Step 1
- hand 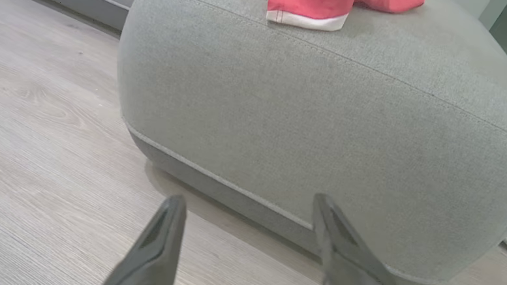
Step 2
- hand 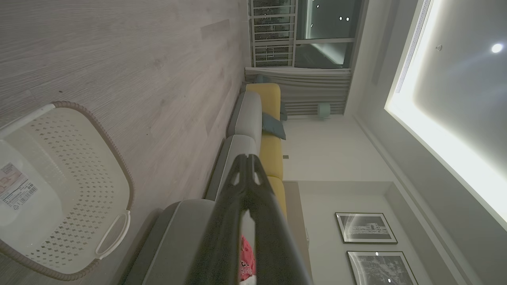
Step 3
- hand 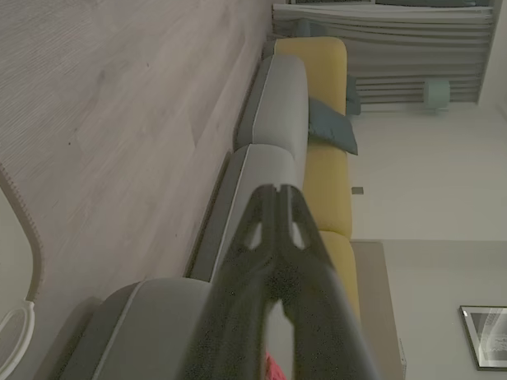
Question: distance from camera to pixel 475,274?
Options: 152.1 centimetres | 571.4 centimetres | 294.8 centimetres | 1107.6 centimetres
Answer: 294.8 centimetres

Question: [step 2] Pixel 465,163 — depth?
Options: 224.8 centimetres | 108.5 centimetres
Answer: 224.8 centimetres

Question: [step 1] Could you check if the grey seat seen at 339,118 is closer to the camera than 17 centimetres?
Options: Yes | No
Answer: No

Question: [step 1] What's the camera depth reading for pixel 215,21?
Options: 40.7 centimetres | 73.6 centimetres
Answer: 40.7 centimetres

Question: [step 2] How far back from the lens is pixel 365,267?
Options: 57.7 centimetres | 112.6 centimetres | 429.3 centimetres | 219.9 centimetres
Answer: 219.9 centimetres

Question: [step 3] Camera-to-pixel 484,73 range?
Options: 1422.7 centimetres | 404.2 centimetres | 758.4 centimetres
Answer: 404.2 centimetres

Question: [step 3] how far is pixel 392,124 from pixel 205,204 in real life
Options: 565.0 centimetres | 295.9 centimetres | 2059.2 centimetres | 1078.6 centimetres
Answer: 295.9 centimetres

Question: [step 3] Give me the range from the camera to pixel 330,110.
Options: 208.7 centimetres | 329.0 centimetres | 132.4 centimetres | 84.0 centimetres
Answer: 329.0 centimetres

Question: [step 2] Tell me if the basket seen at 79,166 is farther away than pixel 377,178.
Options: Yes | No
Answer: No

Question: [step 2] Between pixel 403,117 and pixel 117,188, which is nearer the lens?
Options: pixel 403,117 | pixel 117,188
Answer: pixel 117,188

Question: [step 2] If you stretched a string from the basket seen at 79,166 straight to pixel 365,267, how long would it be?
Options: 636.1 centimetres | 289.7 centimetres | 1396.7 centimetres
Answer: 289.7 centimetres

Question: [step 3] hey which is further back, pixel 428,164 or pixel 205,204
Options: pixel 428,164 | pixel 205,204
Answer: pixel 428,164

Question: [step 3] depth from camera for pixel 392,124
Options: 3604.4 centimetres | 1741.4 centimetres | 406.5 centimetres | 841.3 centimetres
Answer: 406.5 centimetres

